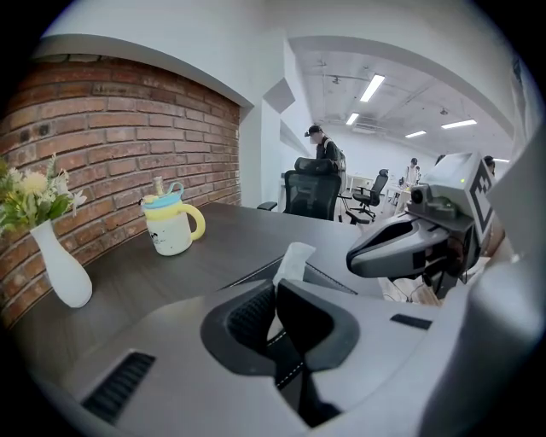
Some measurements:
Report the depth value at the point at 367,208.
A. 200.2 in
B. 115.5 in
B
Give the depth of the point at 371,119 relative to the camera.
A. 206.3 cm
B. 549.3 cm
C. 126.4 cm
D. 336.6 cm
D
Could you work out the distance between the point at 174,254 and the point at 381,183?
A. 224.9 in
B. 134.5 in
B
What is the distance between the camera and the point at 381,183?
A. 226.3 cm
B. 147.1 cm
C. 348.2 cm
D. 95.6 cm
A
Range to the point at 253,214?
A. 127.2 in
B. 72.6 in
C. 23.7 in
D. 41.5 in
C
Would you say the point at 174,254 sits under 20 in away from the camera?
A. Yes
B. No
A
